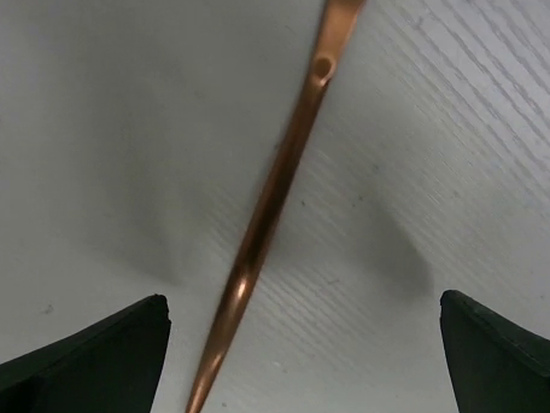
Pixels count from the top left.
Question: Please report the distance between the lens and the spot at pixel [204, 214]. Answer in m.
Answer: 0.153 m.

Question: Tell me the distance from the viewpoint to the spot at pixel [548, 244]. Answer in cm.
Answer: 14.6 cm.

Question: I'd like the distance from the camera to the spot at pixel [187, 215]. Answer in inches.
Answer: 6.0 in.

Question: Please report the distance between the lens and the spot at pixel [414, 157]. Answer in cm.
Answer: 14.0 cm.

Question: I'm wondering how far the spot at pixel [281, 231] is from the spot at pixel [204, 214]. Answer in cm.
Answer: 2.5 cm.

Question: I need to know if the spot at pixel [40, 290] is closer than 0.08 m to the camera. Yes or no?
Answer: No.

